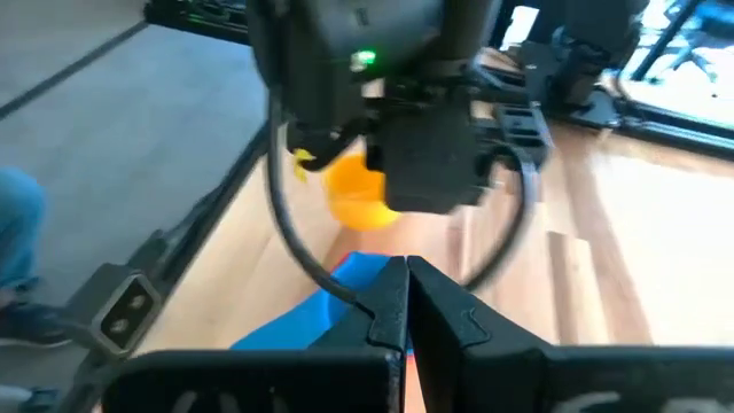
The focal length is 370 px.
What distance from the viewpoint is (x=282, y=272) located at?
322 millimetres

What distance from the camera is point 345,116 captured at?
0.164 m

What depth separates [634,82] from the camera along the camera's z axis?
599mm

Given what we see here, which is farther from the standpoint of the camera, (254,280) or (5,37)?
(5,37)

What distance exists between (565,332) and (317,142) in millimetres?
263

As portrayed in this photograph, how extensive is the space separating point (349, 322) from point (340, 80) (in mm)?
103

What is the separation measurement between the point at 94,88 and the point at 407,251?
197.6 centimetres

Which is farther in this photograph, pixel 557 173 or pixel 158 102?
pixel 158 102

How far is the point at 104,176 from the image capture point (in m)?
1.374

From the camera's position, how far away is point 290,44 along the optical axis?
14.4 cm

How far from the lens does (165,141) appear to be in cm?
153.0

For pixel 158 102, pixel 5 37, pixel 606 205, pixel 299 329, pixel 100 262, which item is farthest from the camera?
pixel 5 37

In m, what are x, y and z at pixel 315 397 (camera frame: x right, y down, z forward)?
(-0.006, 0.018, 0.036)

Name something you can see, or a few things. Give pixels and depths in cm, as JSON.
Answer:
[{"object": "blue handle", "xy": [301, 322], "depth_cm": 23.4}]

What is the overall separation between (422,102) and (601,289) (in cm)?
27.2

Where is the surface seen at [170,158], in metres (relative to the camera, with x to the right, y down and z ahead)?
(-0.811, -0.195, 1.469)

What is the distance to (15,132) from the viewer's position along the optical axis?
1.467 metres

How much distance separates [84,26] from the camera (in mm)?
2039
